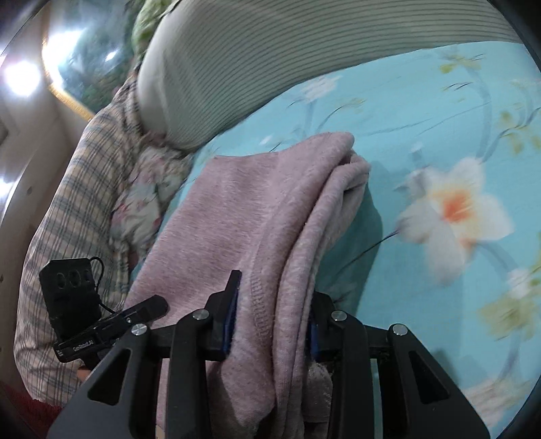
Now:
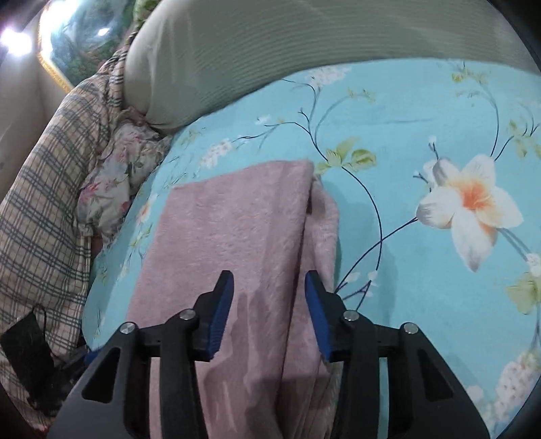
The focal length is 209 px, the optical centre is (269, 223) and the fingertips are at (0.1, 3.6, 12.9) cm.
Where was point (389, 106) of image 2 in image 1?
[375, 115]
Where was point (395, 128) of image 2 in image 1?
[381, 138]
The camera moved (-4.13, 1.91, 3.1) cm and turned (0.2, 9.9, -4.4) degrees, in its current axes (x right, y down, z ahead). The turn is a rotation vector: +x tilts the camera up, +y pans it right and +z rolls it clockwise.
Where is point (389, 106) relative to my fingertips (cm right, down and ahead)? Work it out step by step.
Same point in image 1: (375, 115)
Lens distortion: too large to triangulate
Estimated depth ≈ 19.3 cm
Right of the camera ≈ 14.5 cm
Down from the camera ≈ -14.2 cm
Offset = (right, down, depth) - fingertips = (14.5, -14.2, 19.3) - (0.1, 3.6, 12.9) = (14.4, -17.8, 6.4) cm
Between the fingers? no
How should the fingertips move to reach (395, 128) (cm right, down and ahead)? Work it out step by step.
Same point in image 1: (381, 138)
Lens distortion: too large to triangulate
Estimated depth ≈ 18.0 cm
Right of the camera ≈ 13.8 cm
Down from the camera ≈ -10.4 cm
Offset = (right, down, depth) - fingertips = (13.8, -10.4, 18.0) - (0.1, 3.6, 12.9) = (13.7, -14.0, 5.1) cm
Between the fingers? no
